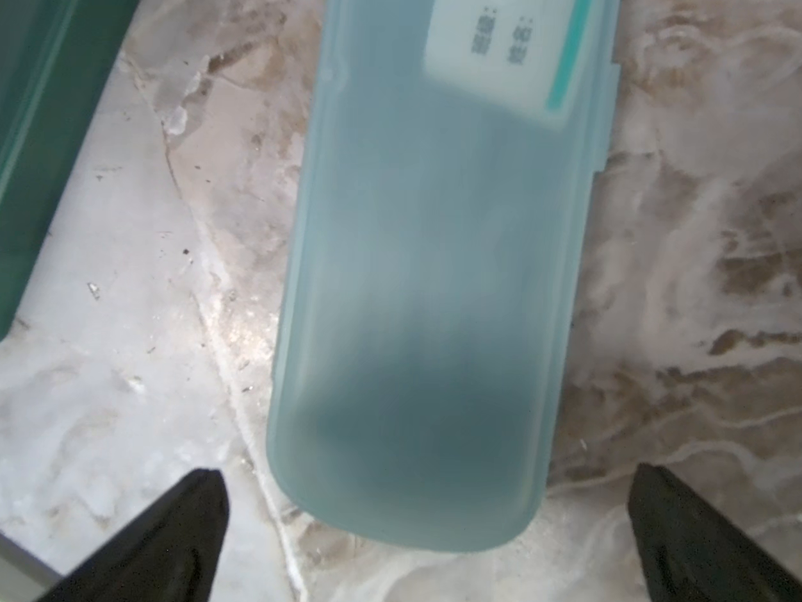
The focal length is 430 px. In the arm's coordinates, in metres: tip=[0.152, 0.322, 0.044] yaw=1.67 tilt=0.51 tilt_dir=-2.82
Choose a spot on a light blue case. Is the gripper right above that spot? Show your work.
Light blue case: at (425, 261)
Where the gripper would land: (441, 459)
Error right in the picture ≈ -0.004 m
Error up in the picture ≈ 0.048 m
Picture right, in the arm's axes = (cos(yaw), sin(yaw)) = (cos(1.67), sin(1.67)) = (-0.099, 0.995)
Picture up, in the arm's axes = (-sin(yaw), cos(yaw)) = (-0.995, -0.099)
Move = error right × picture right + error up × picture up = -0.004 × (-0.099, 0.995) + 0.048 × (-0.995, -0.099) = (-0.047, -0.009) m
Target = tip + move = (0.152, 0.322) + (-0.047, -0.009) = (0.105, 0.313) m
Length of the move = √((-0.047)² + (-0.009)²) = 0.048 m
Lined up (within 0.02 m)? 0.048 ≥ 0.02, so no
